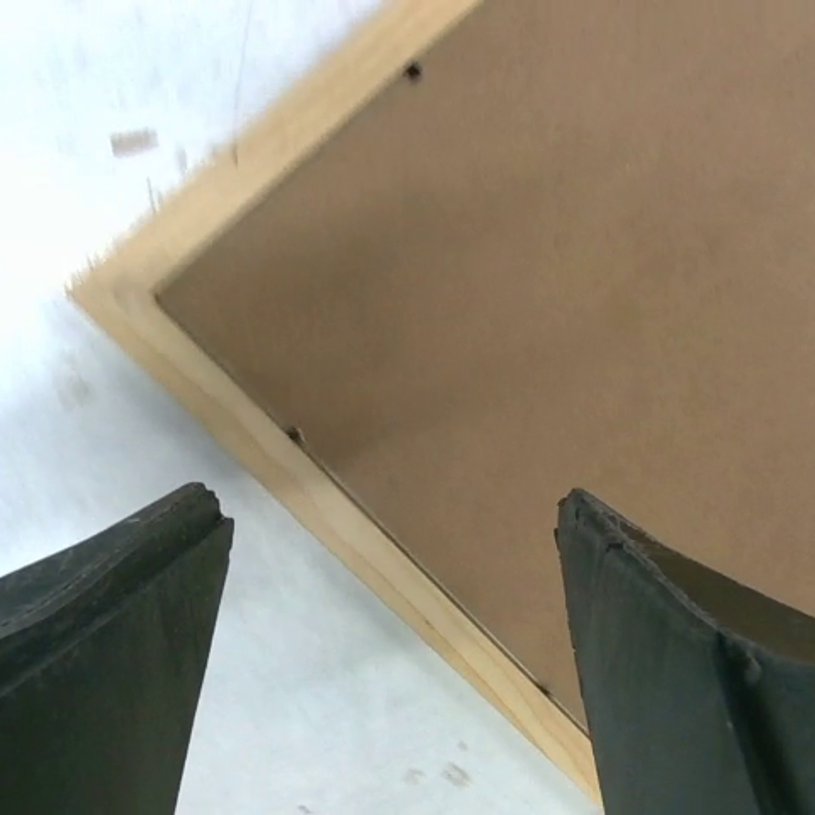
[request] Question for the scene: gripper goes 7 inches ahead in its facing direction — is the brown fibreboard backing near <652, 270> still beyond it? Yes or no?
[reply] no
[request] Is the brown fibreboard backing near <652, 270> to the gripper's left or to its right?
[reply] right
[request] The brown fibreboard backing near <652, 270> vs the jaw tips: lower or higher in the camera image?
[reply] higher
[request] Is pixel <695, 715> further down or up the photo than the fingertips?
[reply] down
